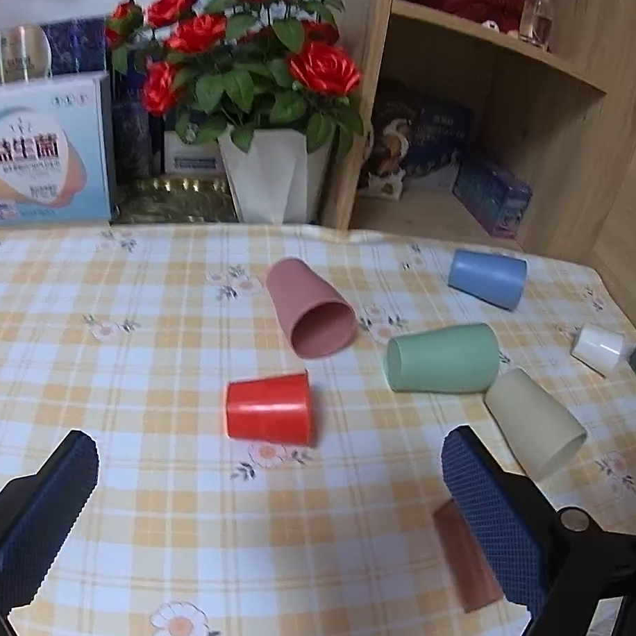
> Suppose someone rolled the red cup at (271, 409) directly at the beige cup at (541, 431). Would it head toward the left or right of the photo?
right
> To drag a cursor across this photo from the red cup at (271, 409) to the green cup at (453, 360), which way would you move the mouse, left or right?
right
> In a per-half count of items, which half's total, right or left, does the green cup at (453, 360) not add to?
left
